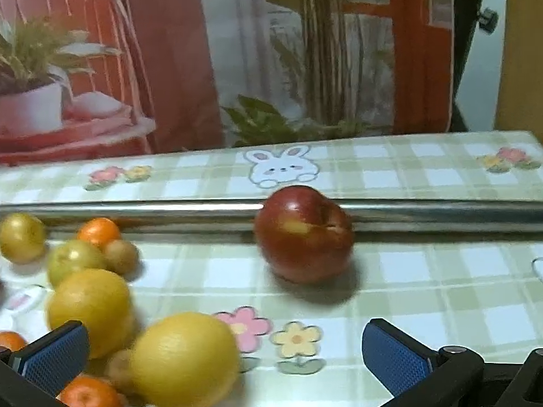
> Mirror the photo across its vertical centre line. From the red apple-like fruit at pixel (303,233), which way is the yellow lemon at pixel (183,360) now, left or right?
right
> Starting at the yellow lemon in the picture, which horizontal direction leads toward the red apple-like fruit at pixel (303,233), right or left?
right
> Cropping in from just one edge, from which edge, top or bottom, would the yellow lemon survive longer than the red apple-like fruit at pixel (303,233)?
top
